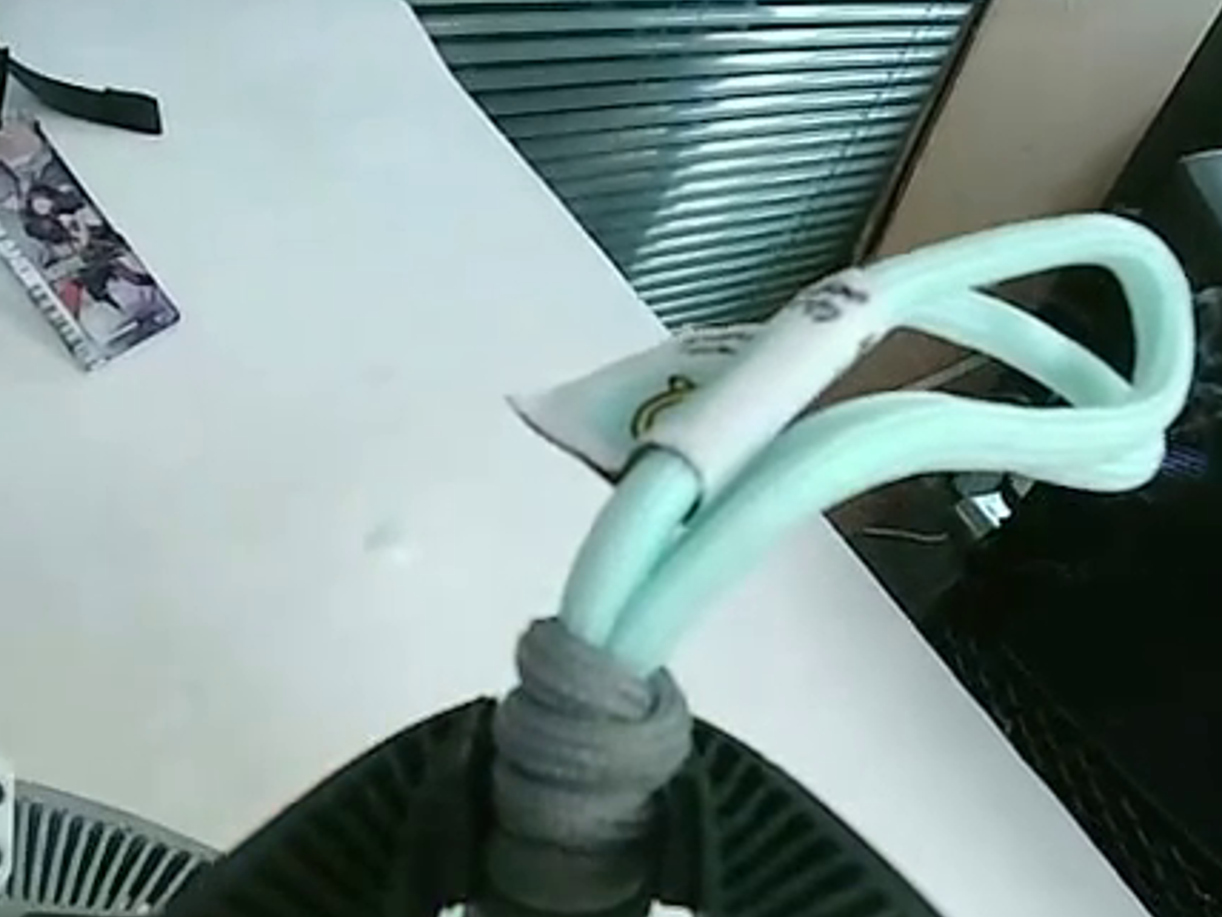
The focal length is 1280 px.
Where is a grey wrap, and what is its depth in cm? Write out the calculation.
Pixel: (595, 735)
Edge pixels: (496, 820), (649, 857)
Apparent size = √((649 - 496)² + (857 - 820)²) = 157 px
Actual size ≈ 1.6 cm
Distance from the camera = focal length · actual size / apparent size = 1280 · 1.6 / 157 = 13.0 cm
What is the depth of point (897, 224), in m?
1.144
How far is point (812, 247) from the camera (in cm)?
127.5
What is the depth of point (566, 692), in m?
0.123
